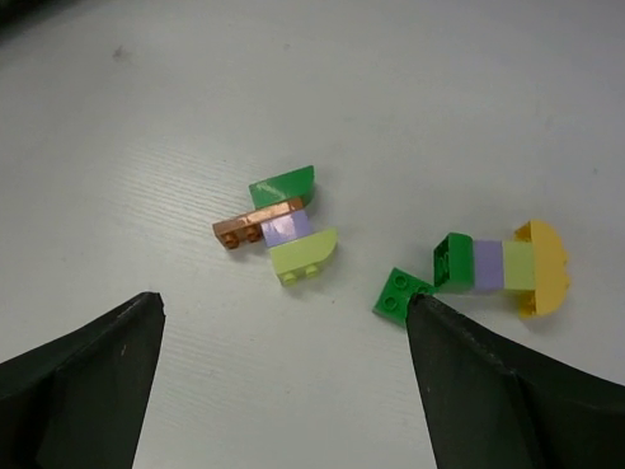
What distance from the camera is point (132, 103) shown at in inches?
15.72

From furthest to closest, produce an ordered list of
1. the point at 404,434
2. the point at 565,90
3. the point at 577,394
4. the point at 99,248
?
1. the point at 565,90
2. the point at 99,248
3. the point at 404,434
4. the point at 577,394

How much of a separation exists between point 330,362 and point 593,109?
0.274 meters

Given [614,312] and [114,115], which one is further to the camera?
[114,115]

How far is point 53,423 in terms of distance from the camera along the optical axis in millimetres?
81

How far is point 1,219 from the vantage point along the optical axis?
0.376m

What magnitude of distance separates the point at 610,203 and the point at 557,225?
4.2 centimetres

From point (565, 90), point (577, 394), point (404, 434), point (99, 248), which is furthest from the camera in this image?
point (565, 90)

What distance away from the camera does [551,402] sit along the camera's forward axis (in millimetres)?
71

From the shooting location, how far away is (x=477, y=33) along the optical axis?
407 millimetres

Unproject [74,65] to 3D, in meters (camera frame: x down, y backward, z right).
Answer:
(-0.143, -0.410, -0.202)

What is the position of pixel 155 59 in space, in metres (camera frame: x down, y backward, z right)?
(-0.146, -0.409, -0.131)

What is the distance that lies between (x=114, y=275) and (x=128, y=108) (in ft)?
0.450

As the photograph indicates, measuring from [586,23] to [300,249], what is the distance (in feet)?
0.973

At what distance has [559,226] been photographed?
0.365 meters

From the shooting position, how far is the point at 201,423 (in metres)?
0.334

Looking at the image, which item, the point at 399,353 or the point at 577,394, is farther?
the point at 399,353

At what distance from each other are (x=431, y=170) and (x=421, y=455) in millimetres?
198

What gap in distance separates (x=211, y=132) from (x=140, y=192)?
0.072 meters

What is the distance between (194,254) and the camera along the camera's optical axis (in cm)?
36.5

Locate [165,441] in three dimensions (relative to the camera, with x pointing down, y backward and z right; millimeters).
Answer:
(140, -332, -99)

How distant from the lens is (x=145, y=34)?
0.416m

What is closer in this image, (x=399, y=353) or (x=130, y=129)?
(x=399, y=353)
